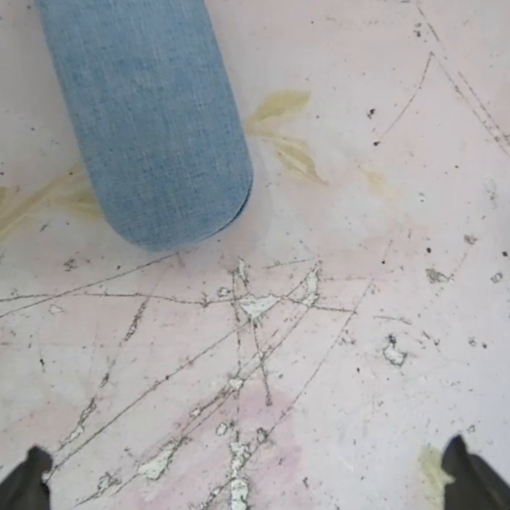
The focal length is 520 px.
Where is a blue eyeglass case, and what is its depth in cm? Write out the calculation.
Pixel: (128, 30)
Edges: (51, 55), (204, 7)
Size in pixels = sqrt((204 - 51)^2 + (55 - 7)^2) = 160 px
Physical size ≈ 5.8 cm
Depth = focal length * physical size / size in pixels = 520 * 5.8 / 160 = 18.9 cm
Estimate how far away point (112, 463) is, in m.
0.20
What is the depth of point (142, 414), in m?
0.20
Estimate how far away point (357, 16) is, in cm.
24.8
